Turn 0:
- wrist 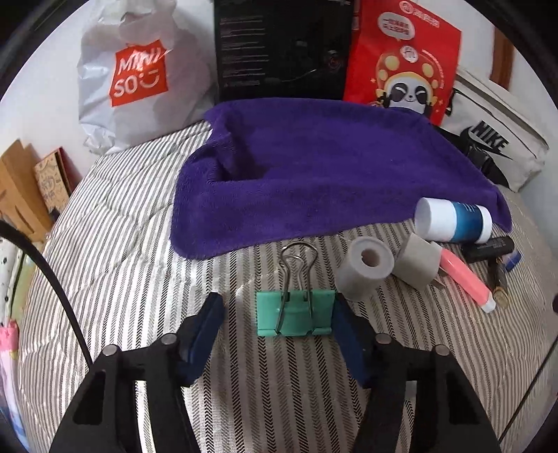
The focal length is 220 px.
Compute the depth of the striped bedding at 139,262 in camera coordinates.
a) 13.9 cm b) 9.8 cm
a
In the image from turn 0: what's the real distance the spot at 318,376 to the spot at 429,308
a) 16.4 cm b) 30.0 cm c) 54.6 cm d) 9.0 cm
d
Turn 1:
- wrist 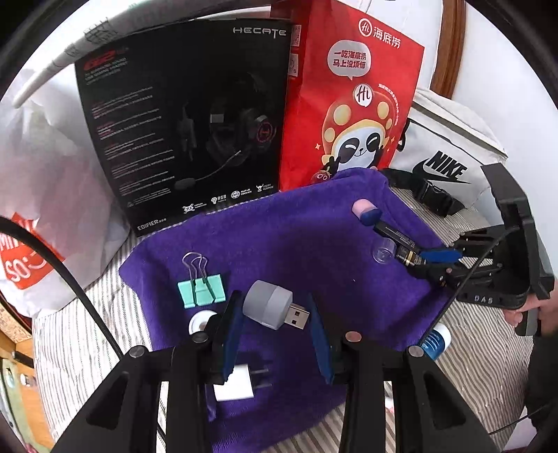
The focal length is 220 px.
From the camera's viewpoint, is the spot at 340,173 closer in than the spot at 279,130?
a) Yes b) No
b
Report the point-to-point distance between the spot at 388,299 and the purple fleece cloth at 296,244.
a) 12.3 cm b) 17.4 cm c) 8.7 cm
a
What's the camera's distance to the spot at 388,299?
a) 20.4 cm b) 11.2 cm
a
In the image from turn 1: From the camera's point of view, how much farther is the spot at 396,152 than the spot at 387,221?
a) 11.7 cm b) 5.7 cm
b
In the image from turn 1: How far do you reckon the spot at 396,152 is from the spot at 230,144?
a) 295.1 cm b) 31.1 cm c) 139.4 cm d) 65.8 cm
b
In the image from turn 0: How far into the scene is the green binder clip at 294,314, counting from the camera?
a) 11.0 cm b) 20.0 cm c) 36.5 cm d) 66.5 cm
a
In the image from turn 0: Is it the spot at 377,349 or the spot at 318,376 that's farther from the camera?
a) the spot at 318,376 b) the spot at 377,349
a
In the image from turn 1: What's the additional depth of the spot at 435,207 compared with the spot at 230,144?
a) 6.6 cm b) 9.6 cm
b
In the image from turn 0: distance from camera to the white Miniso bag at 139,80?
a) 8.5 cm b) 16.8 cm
b
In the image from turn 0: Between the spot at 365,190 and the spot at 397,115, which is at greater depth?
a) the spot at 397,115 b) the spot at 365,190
a
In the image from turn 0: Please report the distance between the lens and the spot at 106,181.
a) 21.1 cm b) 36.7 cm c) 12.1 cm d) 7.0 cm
a
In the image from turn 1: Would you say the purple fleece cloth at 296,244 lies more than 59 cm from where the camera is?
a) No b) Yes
a
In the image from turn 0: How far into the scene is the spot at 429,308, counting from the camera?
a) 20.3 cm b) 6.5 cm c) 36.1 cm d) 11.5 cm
d
